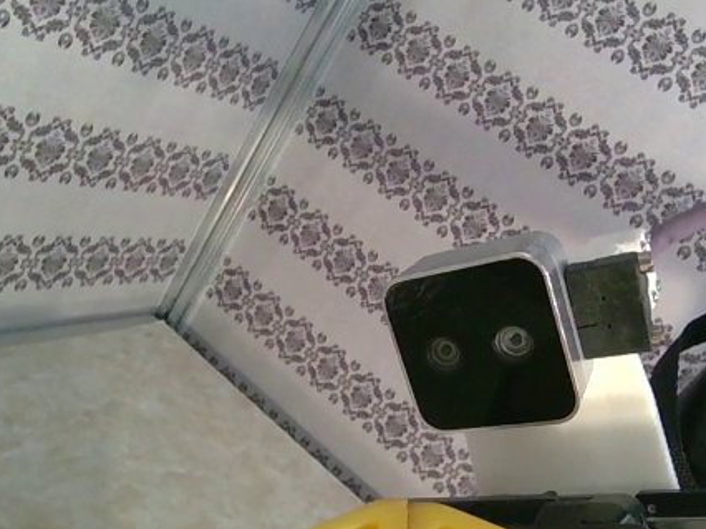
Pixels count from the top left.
Q: Looking at this photo, what's the depth of the spot at pixel (277, 387)? Measure in cm.
A: Somewhere near 90.4 cm.
Q: camera to the spot at pixel (128, 302) distance pls
Measure in cm.
A: Roughly 88.9 cm from the viewpoint.
Q: Which one is more distant from the lens: the spot at pixel (426, 463) or the spot at pixel (471, 382)?
A: The spot at pixel (426, 463) is further away.
